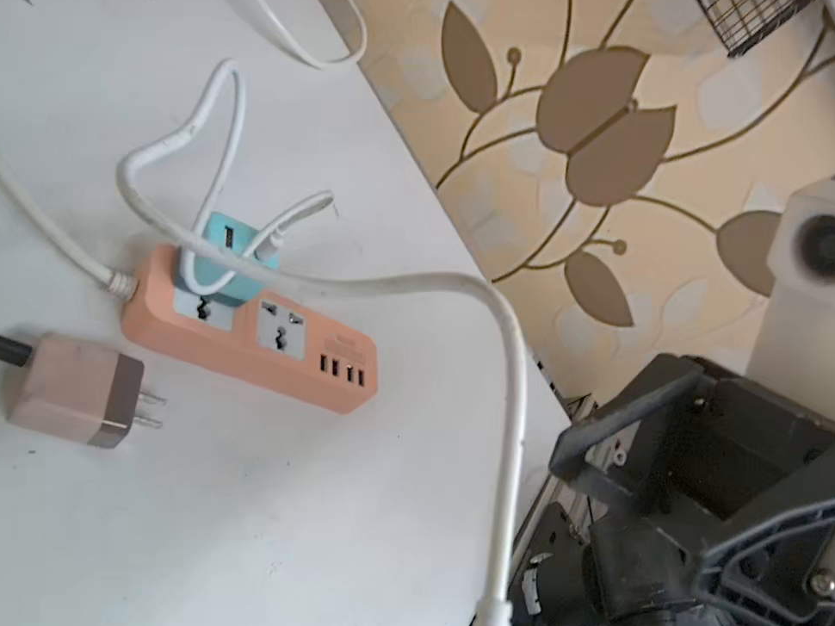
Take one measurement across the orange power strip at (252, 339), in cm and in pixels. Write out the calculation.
Actual size: about 15.3 cm
Edges: (137, 287), (373, 394)
Size in pixels = sqrt((373 - 137)^2 + (394 - 287)^2) = 259 px
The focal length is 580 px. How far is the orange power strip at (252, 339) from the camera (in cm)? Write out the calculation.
Depth = focal length * actual size / size in pixels = 580 * 15.3 / 259 = 34.3 cm
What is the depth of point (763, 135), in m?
0.578
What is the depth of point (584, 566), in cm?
47.8
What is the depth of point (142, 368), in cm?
29.7
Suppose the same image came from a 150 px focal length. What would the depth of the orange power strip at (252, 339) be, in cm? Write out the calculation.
Depth = focal length * actual size / size in pixels = 150 * 15.3 / 259 = 8.9 cm
